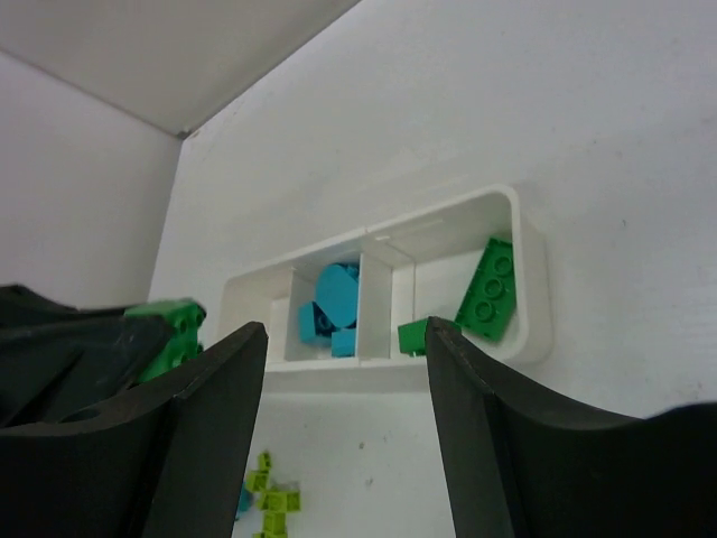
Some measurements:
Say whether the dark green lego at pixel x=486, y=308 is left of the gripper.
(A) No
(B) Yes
(A) No
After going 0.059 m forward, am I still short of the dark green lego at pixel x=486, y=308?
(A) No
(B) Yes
(B) Yes
